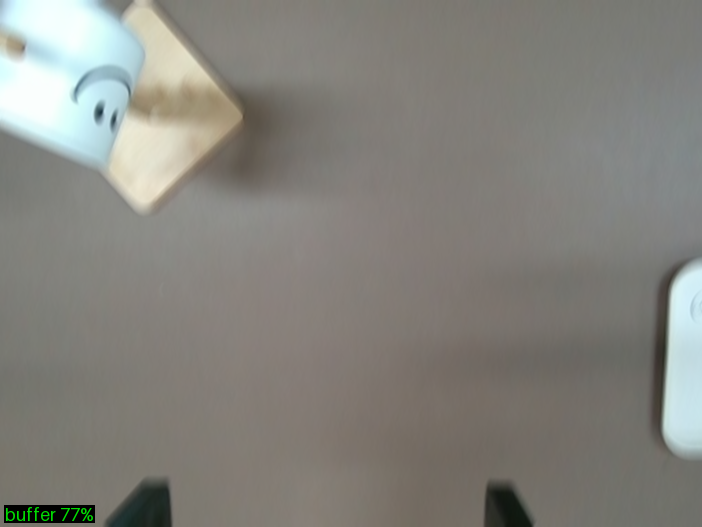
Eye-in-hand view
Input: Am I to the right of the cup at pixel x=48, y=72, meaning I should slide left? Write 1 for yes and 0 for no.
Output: 1
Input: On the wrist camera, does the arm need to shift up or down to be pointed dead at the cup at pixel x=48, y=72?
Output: up
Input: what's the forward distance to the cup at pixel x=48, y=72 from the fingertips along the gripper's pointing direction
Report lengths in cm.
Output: 15.6
